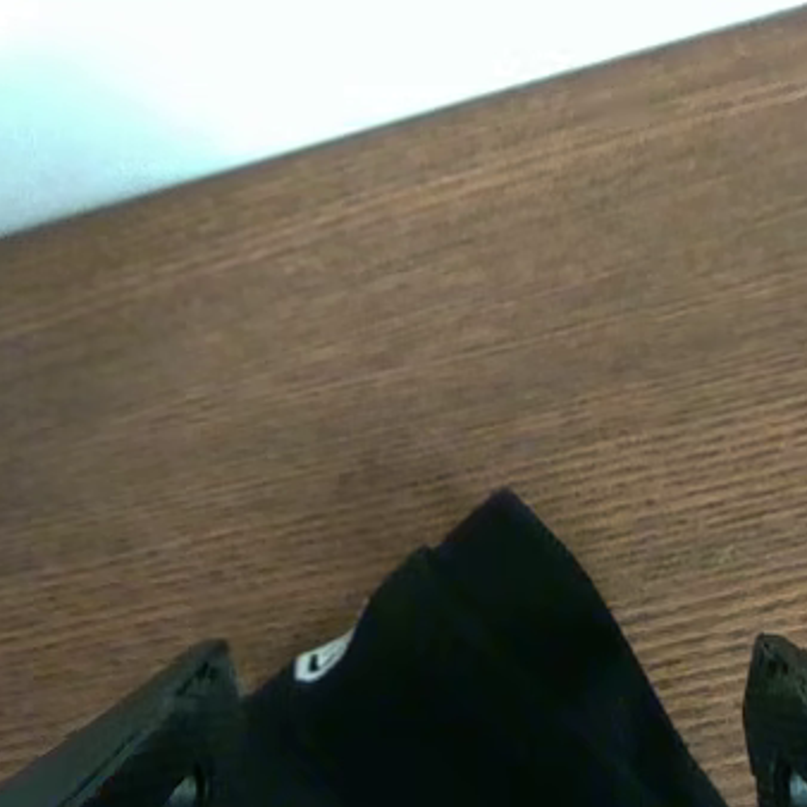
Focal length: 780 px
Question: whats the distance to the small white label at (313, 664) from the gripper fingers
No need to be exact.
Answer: 5 cm

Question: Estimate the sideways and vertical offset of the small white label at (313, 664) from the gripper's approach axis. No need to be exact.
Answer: 3 cm left, 2 cm down

